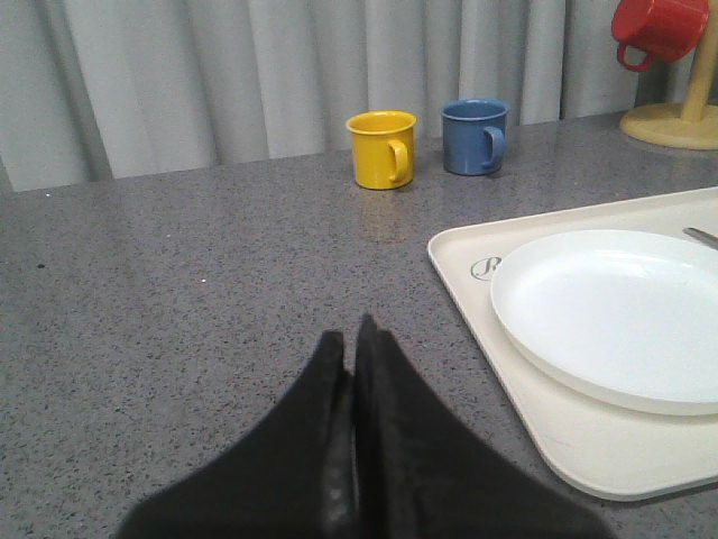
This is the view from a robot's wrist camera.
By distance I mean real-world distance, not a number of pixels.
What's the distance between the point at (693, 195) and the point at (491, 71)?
306 mm
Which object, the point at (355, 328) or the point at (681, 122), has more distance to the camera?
the point at (681, 122)
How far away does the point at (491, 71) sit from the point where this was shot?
716 mm
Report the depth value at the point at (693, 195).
510 mm
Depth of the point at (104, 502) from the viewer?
284 mm
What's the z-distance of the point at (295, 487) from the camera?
63 mm
